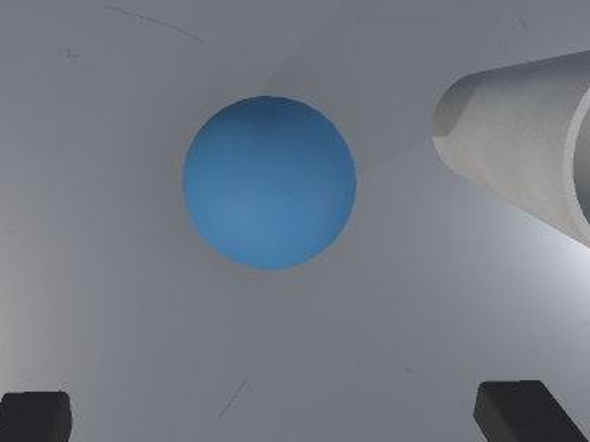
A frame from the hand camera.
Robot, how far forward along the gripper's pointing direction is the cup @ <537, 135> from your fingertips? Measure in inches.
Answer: I'd say 3.4 in.
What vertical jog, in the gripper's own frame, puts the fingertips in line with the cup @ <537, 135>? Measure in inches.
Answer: Move 0.6 in up.
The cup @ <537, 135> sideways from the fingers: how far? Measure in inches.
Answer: 3.5 in right, approximately.
